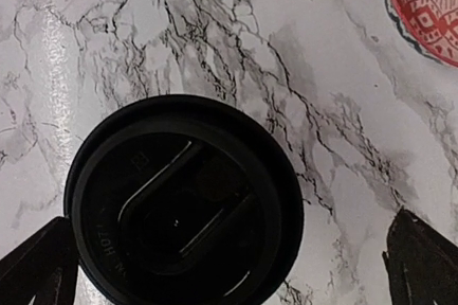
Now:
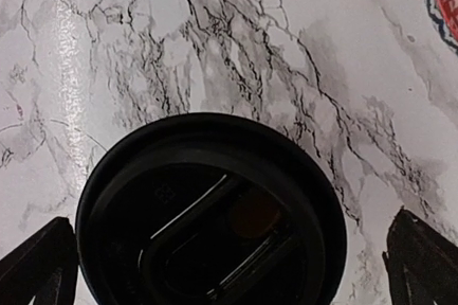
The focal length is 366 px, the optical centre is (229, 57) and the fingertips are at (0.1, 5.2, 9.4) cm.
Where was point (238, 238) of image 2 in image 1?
[204, 200]
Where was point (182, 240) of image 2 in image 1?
[155, 203]
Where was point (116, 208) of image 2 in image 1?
[99, 175]
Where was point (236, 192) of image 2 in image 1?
[200, 158]
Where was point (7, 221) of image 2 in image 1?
[1, 221]
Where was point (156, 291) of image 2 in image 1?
[133, 250]
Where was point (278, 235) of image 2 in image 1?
[239, 197]
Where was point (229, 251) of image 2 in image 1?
[196, 212]
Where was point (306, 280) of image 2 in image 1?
[264, 237]
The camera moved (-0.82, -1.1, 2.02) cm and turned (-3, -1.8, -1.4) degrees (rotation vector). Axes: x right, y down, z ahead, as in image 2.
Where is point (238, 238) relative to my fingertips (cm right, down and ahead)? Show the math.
Same point in image 1: (204, 200)
Lens distortion: too large to triangulate
Depth ≈ 9.5 cm
Right of the camera ≈ 0.3 cm
Down from the camera ≈ 5.1 cm
Offset = (right, down, depth) - fingertips = (0.3, 5.1, 9.5) - (0.1, 5.2, 9.4) = (0.2, -0.1, 0.1) cm
Would the fingertips close on that exact spot? yes
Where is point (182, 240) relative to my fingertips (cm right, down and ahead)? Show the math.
Same point in image 1: (155, 203)
Lens distortion: too large to triangulate
Depth ≈ 9.4 cm
Right of the camera ≈ -1.3 cm
Down from the camera ≈ 5.2 cm
Offset = (right, down, depth) - fingertips = (-1.3, 5.2, 9.4) - (0.1, 5.2, 9.4) = (-1.4, 0.0, 0.0) cm
Would the fingertips close on that exact spot? yes
